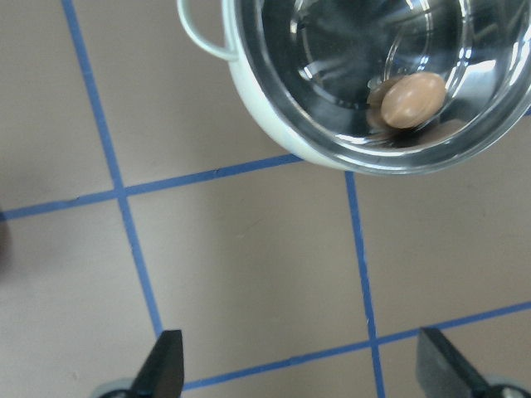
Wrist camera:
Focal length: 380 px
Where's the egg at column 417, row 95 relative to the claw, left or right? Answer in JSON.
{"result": "right"}
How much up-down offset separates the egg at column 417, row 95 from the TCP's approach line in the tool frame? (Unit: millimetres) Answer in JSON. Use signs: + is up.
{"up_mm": 129}
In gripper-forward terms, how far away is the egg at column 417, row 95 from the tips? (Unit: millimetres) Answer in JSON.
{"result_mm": 180}
